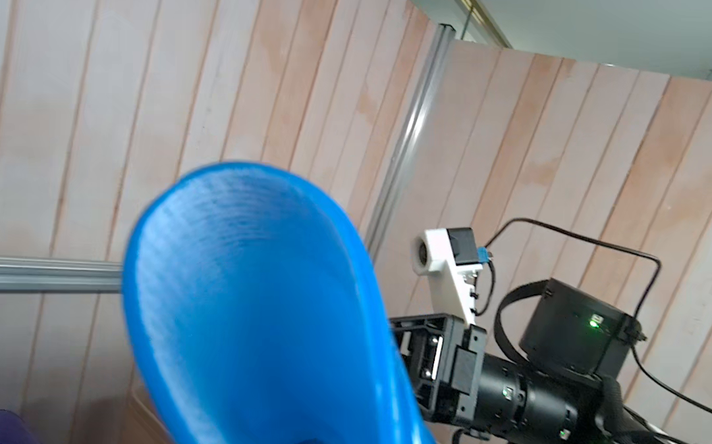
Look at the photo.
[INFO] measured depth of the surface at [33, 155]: 541 mm
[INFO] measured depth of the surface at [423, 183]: 994 mm
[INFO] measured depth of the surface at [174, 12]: 614 mm
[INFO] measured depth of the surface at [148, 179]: 645 mm
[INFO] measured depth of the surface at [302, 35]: 768 mm
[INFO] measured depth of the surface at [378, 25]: 883 mm
